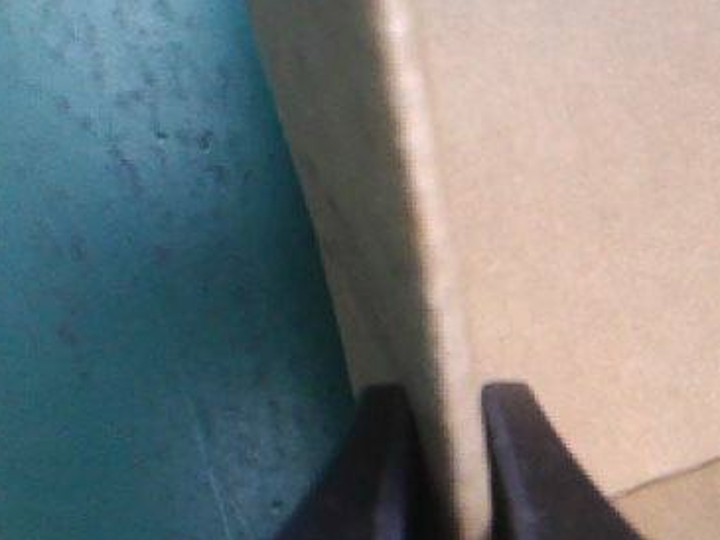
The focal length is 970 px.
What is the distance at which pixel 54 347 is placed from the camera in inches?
9.40

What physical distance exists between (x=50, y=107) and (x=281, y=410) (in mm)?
92

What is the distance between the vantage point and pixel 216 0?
0.24m

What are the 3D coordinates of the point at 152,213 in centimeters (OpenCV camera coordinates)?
(-5.0, -1.4, 24.1)

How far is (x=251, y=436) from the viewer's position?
0.25 m

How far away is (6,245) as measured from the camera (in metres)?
0.23

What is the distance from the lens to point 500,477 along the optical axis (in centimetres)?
9.4

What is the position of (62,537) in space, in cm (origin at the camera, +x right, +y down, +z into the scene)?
(-6.9, 6.2, 24.3)

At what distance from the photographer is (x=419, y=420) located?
0.345ft

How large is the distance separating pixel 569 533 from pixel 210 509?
7.00 inches

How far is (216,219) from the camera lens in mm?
243

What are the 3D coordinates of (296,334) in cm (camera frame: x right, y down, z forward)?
(-1.6, 1.6, 24.9)

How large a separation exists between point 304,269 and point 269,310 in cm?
1.3

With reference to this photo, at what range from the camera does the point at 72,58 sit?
9.26 inches

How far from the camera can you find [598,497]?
0.09m

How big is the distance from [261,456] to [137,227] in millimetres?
64

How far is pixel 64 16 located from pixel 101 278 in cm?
6.3

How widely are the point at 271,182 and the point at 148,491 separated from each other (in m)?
0.08
